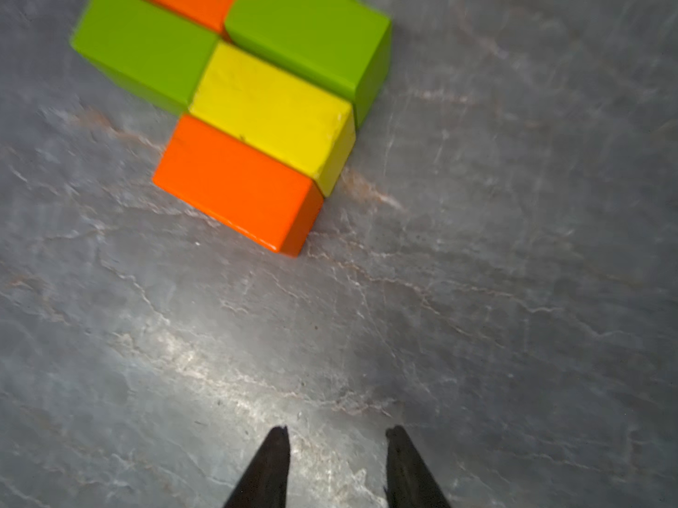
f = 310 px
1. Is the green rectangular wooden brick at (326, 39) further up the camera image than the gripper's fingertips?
yes
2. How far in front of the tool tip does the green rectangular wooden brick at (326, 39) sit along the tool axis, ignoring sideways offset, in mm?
approximately 78 mm
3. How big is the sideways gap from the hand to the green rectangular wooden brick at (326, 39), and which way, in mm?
left by 3 mm
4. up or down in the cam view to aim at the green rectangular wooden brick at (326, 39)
up
